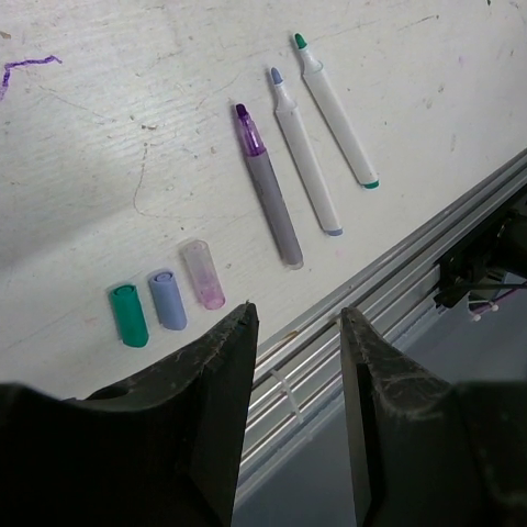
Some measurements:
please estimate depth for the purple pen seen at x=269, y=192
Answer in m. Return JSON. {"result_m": 0.233}
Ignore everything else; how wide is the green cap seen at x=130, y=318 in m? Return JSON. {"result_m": 0.013}
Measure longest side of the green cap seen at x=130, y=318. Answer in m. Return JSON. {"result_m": 0.032}
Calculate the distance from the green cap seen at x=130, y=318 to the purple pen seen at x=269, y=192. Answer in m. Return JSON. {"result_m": 0.095}
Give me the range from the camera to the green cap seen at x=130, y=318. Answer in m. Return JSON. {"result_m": 0.206}
